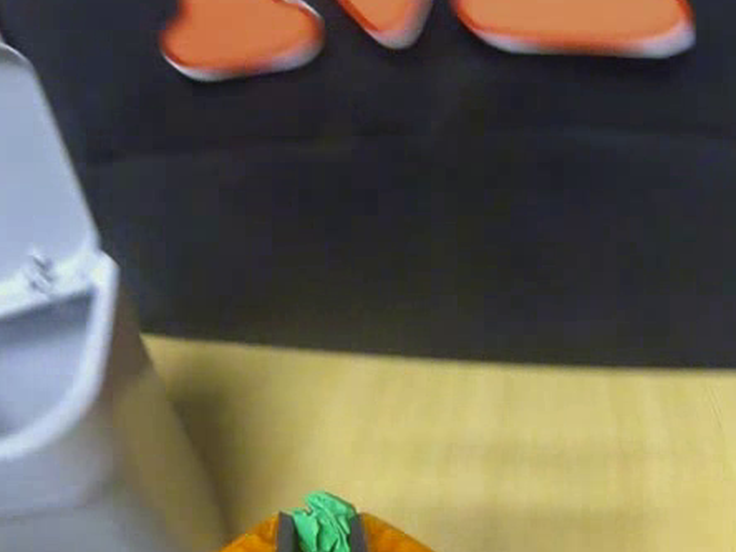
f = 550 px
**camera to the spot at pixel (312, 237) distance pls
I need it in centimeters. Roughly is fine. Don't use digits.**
forty-three centimetres

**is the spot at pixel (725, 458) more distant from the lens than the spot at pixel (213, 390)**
no

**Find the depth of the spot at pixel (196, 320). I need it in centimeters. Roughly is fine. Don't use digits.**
fifty-one centimetres

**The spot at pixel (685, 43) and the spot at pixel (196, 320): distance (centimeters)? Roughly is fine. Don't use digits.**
fifty centimetres

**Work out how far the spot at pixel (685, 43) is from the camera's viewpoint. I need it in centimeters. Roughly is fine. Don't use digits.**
twenty-five centimetres

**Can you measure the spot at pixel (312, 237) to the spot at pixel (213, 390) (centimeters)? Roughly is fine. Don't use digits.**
twenty-three centimetres

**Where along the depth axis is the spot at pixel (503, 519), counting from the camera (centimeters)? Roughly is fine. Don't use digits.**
thirty-seven centimetres

